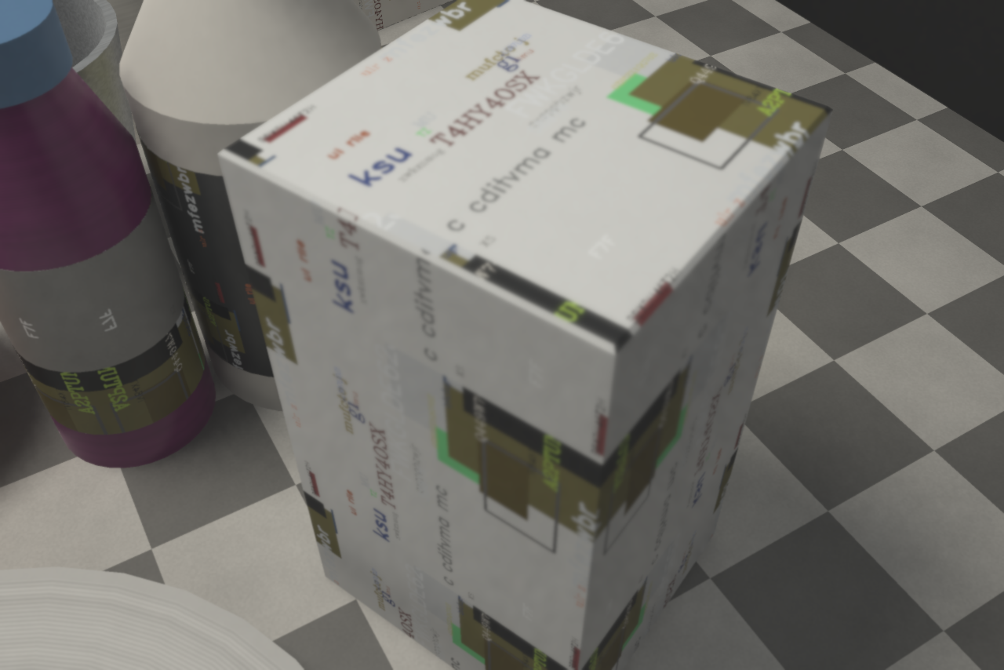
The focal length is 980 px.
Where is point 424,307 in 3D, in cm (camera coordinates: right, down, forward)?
(-1.1, -0.4, 14.4)

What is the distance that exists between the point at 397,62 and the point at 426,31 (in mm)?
11

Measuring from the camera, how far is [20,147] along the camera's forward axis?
0.203 metres

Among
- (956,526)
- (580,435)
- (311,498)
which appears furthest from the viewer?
(956,526)

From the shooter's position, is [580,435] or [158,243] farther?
[158,243]

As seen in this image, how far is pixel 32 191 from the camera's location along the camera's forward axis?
0.207 m

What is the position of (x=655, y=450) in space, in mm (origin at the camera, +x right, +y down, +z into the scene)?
(25, 19, 163)

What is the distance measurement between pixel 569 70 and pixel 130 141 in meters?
0.114

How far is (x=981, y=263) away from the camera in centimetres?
32.9

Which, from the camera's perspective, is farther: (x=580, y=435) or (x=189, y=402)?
(x=189, y=402)

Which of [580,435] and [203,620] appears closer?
[580,435]

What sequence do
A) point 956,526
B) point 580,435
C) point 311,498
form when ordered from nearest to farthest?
point 580,435, point 311,498, point 956,526

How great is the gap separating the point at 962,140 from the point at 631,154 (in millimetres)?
279

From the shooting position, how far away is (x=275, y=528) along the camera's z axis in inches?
10.13

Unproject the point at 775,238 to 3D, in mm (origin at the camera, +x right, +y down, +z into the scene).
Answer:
(47, -17, 168)

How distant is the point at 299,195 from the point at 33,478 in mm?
167

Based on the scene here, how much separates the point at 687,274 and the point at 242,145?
0.237ft

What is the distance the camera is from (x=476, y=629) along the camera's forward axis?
0.207 meters

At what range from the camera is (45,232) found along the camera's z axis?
21.2 centimetres

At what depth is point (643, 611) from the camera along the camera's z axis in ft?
0.718

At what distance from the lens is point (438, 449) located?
168 mm

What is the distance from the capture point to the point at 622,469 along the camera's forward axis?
15.1 cm

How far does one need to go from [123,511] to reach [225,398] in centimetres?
4.4
